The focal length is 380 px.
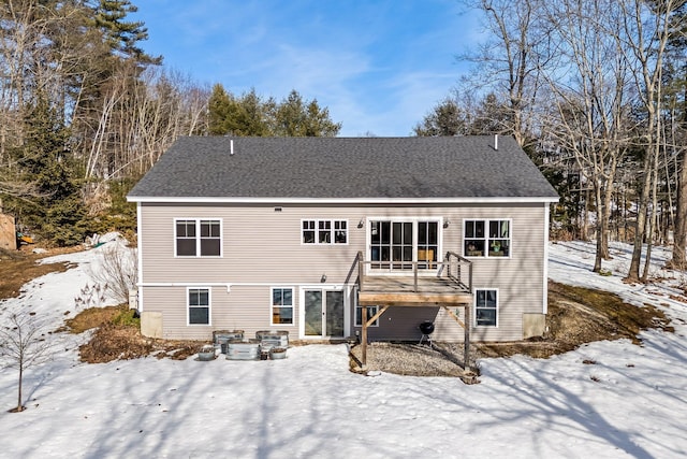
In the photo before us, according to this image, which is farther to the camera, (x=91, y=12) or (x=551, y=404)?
(x=91, y=12)

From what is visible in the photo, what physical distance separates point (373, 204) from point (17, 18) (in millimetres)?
28540

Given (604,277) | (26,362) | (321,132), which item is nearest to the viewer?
(26,362)

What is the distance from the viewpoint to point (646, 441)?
727 centimetres

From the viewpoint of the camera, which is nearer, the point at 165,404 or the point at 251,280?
the point at 165,404

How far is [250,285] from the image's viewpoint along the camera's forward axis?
504 inches

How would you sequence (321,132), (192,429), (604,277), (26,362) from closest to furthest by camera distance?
(192,429) → (26,362) → (604,277) → (321,132)

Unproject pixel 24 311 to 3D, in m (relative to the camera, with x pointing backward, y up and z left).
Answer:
(-14.65, -3.12, 12.22)

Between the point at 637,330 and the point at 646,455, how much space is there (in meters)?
7.13

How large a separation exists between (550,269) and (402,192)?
35.4 feet

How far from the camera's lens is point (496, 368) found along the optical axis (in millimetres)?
10664

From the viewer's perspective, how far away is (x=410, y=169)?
13945mm

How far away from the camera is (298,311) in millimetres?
12859

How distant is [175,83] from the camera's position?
38.8 metres

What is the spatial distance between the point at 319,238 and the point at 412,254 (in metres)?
3.17

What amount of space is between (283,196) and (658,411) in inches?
431

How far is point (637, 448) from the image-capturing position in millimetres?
7035

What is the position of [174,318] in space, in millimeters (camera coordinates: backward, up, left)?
(-12828, -2986, 5667)

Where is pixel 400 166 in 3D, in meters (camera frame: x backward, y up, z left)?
(-14.20, 2.35, -2.13)

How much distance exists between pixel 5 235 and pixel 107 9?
23033mm

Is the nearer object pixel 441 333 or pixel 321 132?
pixel 441 333

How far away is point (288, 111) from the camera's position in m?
32.0

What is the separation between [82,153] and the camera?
31.8 m
